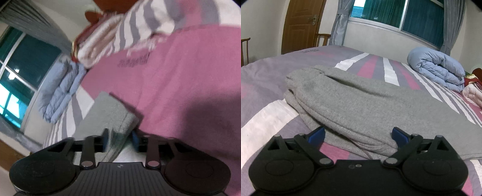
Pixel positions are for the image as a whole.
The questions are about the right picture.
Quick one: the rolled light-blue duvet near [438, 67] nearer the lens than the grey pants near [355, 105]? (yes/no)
no
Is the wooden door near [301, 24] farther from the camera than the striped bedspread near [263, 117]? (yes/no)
yes
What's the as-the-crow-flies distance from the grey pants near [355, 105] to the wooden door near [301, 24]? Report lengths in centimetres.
201.9 cm
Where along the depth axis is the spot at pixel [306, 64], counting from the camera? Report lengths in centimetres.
36.9 cm
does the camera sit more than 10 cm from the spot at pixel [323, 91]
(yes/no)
yes
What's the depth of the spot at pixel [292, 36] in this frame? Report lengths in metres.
1.471 m
